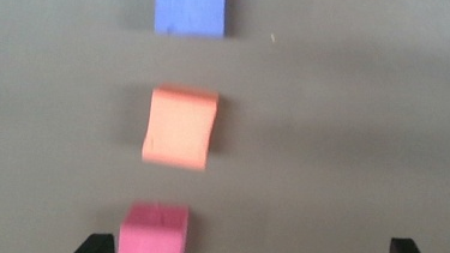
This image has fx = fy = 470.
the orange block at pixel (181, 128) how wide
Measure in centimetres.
Somewhere near 6.2 centimetres.
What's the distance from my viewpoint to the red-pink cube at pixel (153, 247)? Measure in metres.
I'd say 0.447 metres.
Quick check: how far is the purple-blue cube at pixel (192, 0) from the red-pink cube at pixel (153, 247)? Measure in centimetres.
About 23.9 centimetres, straight-line.
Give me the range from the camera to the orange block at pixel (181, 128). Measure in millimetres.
455 millimetres.
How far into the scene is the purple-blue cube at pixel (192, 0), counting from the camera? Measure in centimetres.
About 41.7 centimetres.
